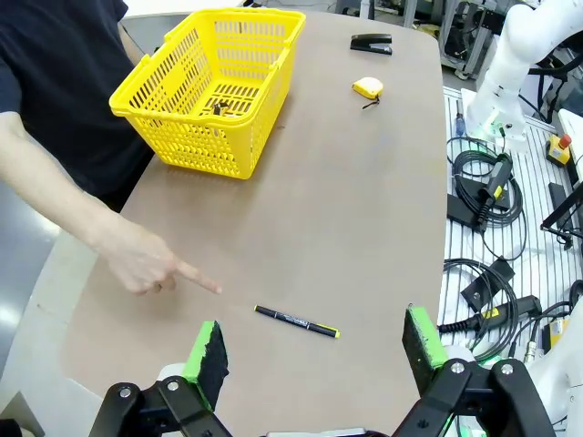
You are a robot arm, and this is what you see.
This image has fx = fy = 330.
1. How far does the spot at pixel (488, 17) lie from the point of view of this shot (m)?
1.587 m.
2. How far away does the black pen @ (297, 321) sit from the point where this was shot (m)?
0.477 m.
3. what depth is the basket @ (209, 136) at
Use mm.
471 mm.
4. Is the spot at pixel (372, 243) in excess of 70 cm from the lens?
No.
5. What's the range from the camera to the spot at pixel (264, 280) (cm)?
51.6 cm.
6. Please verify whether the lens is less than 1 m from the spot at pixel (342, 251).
Yes.
